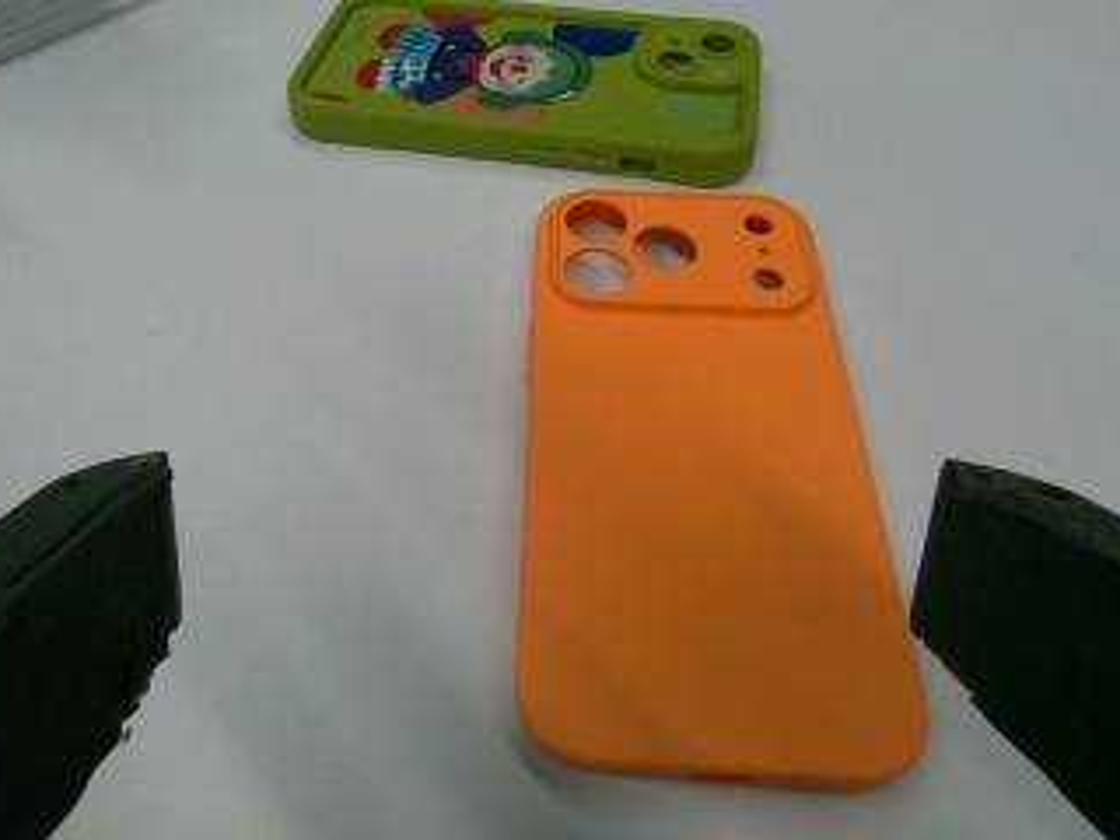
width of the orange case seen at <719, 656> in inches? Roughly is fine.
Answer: 3 in
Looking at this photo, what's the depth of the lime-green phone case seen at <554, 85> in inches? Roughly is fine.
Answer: 10 in
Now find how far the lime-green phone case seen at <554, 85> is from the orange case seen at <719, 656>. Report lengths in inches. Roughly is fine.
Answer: 7 in
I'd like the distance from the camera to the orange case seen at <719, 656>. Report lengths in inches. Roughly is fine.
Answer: 6 in
